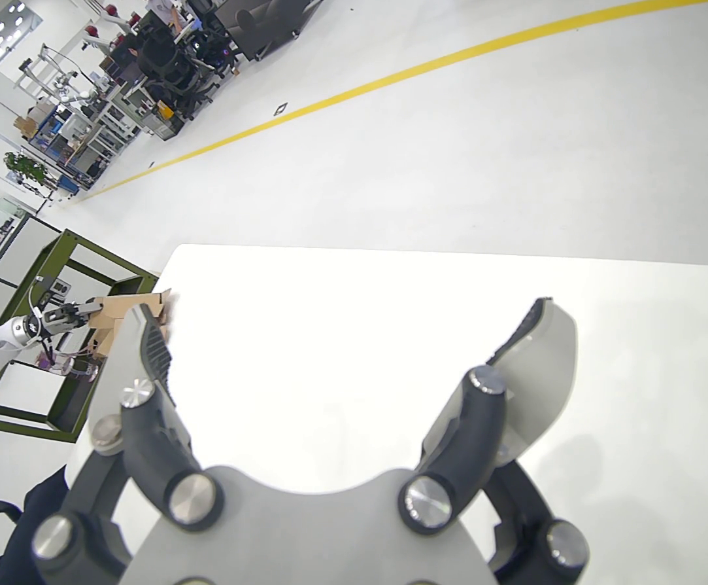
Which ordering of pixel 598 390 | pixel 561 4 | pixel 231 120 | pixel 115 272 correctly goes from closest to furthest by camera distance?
pixel 598 390 < pixel 115 272 < pixel 561 4 < pixel 231 120

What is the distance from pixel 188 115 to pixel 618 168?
361.0cm

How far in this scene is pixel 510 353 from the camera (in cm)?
7.9

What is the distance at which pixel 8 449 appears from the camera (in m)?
2.002

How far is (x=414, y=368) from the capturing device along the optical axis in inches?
13.13

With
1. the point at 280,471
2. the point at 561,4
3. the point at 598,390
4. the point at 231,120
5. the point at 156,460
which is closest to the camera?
the point at 156,460

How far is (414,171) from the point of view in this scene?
4.371 ft

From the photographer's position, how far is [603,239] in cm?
86.8

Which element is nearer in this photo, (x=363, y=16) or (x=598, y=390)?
(x=598, y=390)

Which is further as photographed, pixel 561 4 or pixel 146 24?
pixel 146 24

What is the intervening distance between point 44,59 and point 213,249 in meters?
6.150

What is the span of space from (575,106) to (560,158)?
237 mm

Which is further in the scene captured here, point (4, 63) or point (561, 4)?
point (4, 63)

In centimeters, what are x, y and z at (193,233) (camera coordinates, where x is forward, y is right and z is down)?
(209.5, -115.3, -41.8)

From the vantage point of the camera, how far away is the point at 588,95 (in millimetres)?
1074

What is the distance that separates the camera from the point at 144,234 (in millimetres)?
2528

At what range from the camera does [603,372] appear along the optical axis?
254 millimetres

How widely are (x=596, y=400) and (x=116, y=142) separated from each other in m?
5.714

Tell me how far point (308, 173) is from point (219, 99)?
242.7 centimetres

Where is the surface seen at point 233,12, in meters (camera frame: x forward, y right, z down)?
(2.238, -0.954, -2.245)

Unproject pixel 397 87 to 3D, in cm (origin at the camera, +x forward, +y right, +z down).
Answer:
(167.8, 23.3, -112.7)

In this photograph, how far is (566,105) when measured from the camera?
110.3 cm

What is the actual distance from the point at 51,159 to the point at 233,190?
422.0cm
